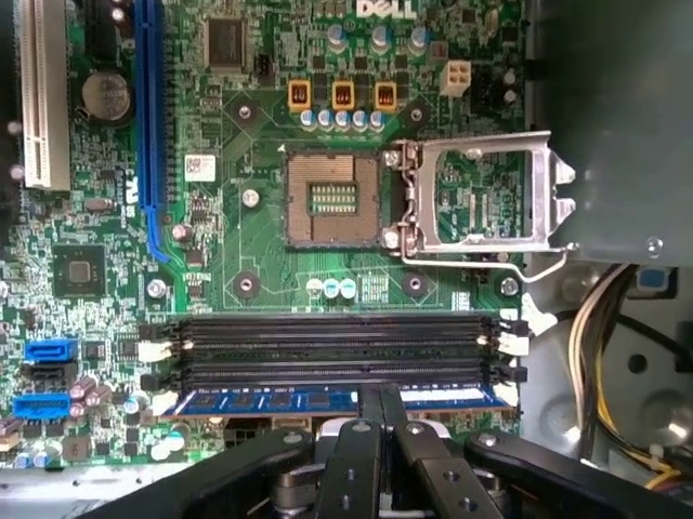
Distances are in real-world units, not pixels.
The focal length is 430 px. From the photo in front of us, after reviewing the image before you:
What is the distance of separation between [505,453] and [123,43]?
0.682 ft

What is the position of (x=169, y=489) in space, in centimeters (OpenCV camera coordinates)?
(-3.5, 4.5, 8.4)

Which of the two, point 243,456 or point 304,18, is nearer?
point 243,456

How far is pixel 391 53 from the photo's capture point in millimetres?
188

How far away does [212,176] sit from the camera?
0.609 feet

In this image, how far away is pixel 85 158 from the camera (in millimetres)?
183

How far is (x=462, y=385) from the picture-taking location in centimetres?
18.7

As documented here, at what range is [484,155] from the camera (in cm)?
19.1

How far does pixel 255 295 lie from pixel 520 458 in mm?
126

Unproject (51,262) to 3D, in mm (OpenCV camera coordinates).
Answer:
(-129, -1, 184)

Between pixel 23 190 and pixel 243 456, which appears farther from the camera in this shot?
pixel 23 190

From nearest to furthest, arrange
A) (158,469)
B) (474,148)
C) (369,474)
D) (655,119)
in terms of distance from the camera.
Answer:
(369,474) → (655,119) → (474,148) → (158,469)

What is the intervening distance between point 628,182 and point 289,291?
13.4 centimetres

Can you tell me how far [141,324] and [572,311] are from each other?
190 mm

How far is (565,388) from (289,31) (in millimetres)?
212

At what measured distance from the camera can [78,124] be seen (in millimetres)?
182

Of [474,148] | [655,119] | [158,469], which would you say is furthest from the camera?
[158,469]

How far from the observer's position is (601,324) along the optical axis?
0.194 metres

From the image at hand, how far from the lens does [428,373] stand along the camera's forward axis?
0.621ft

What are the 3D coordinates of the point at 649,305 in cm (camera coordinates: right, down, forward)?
(14.9, 2.1, 20.9)

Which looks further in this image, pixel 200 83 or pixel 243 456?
pixel 200 83

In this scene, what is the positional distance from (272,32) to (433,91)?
75mm

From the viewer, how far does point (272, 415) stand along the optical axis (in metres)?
0.171
